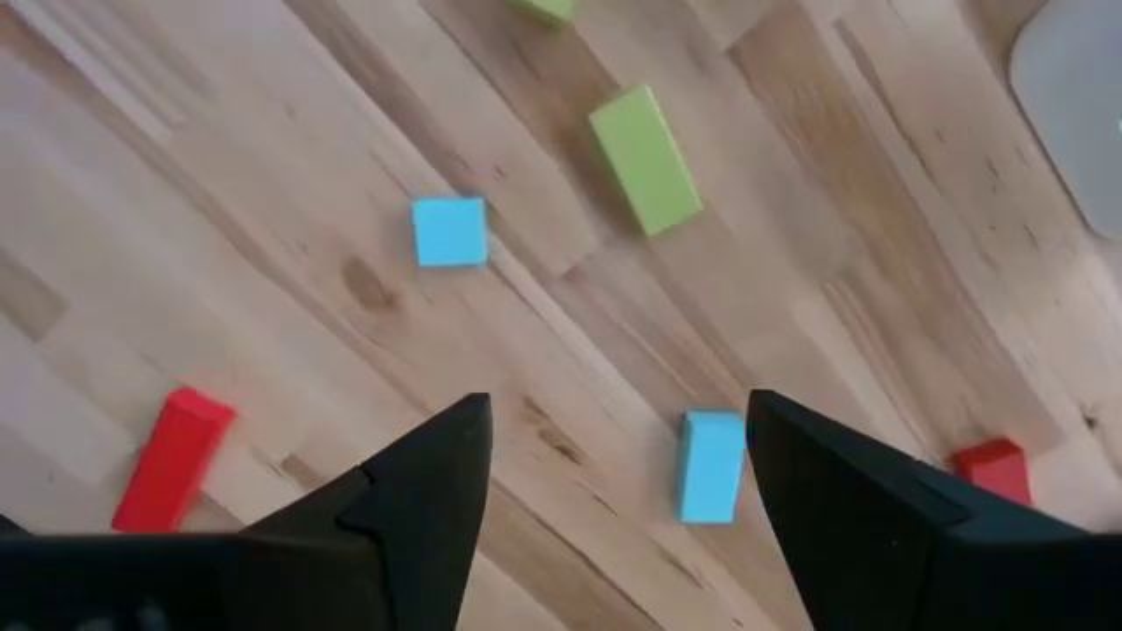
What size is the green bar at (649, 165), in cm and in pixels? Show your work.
True size ≈ 6.1 cm
Edges: (617, 99), (677, 223)
Size in pixels = √((677 - 617)² + (223 - 99)²) = 138 px
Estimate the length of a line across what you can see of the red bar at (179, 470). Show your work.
True size ≈ 3.1 cm
Edges: (142, 453), (201, 481)
Size in pixels = √((201 - 142)² + (481 - 453)²) = 65 px
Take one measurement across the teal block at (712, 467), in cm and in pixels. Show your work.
True size ≈ 3.1 cm
Edges: (683, 465), (740, 469)
Size in pixels = √((740 - 683)² + (469 - 465)²) = 57 px
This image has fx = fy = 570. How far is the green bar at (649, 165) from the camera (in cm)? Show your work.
Depth = focal length · true size / size in pixels = 570 · 6.1 / 138 = 25.2 cm
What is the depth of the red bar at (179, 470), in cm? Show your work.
Depth = focal length · true size / size in pixels = 570 · 3.1 / 65 = 27.2 cm
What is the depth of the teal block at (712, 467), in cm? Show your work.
Depth = focal length · true size / size in pixels = 570 · 3.1 / 57 = 31.0 cm
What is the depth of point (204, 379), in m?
0.292
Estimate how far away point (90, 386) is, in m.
0.292
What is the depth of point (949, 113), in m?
0.264
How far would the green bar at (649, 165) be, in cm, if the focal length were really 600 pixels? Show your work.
Depth = focal length · true size / size in pixels = 600 · 6.1 / 138 = 26.5 cm
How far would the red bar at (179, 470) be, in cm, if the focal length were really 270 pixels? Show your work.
Depth = focal length · true size / size in pixels = 270 · 3.1 / 65 = 12.9 cm
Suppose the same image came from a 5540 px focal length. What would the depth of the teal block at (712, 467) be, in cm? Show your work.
Depth = focal length · true size / size in pixels = 5540 · 3.1 / 57 = 301.3 cm
